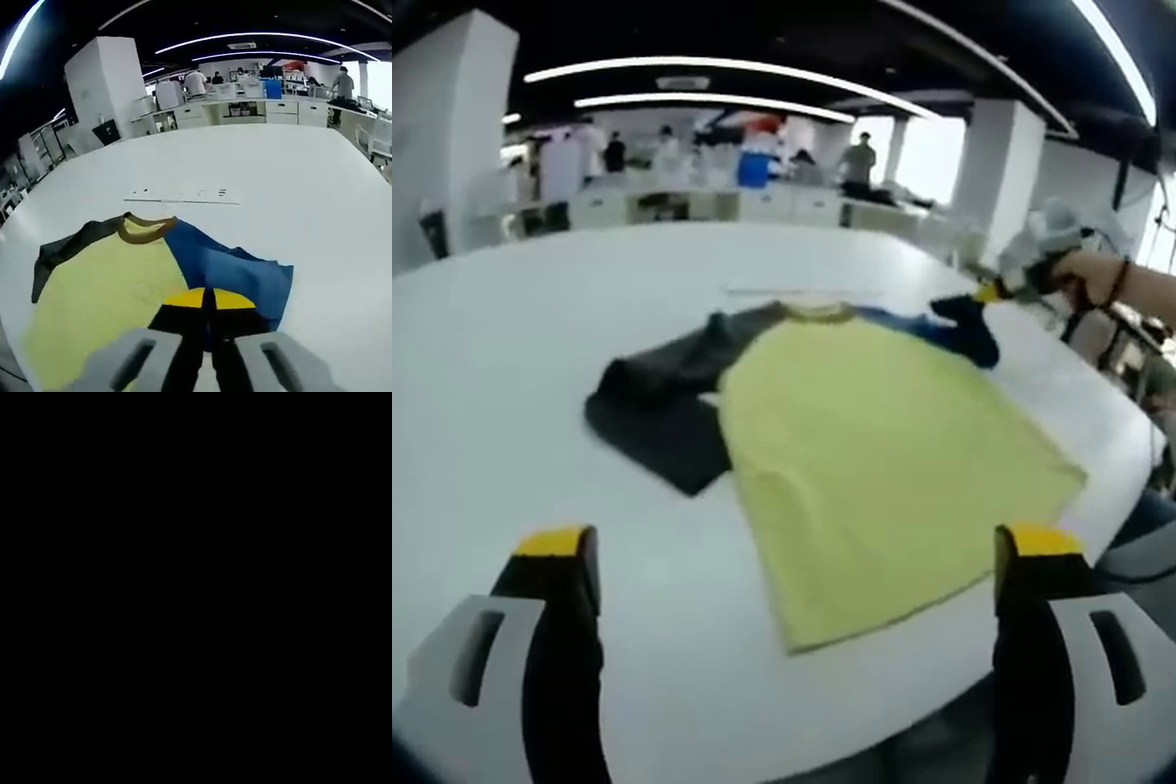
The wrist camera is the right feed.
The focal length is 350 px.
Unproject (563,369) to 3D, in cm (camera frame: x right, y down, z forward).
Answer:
(-25.0, -2.4, 33.8)

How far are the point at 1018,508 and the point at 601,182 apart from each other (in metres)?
3.185

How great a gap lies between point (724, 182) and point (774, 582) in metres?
2.566

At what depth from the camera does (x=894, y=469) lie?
0.286 metres

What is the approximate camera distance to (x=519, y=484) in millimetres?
216

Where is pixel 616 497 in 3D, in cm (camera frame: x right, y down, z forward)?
(-12.5, 7.9, 23.0)

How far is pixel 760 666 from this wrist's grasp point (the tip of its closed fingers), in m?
0.113

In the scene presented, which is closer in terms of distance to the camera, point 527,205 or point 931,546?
point 931,546

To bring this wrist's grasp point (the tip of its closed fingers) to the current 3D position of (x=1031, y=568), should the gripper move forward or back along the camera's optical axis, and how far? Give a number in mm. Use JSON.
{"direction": "back", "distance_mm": 61}

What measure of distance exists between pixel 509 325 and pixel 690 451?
394 mm

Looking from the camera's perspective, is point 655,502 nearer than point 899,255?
Yes

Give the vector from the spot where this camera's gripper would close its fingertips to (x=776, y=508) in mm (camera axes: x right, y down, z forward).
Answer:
(-6, 37, 119)

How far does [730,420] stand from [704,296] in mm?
293

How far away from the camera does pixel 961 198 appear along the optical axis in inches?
141.11

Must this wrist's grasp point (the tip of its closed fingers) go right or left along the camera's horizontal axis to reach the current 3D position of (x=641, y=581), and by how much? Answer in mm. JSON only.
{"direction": "left", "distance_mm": 92}

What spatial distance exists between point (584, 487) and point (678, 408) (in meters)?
0.114

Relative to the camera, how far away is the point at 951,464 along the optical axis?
0.973 feet

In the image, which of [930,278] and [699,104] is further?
[699,104]

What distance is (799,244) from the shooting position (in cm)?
87.1

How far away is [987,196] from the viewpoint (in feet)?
10.426

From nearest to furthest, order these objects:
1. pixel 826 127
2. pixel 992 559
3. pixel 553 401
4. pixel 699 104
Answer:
pixel 992 559, pixel 553 401, pixel 699 104, pixel 826 127

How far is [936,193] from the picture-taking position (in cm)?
431.8

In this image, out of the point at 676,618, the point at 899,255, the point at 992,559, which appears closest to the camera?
the point at 676,618

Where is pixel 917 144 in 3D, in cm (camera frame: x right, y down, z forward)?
(219.2, -411.4, 439.4)

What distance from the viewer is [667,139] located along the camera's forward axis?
4.698m

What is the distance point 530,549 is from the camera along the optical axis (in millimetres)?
73

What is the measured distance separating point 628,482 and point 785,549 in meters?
0.128
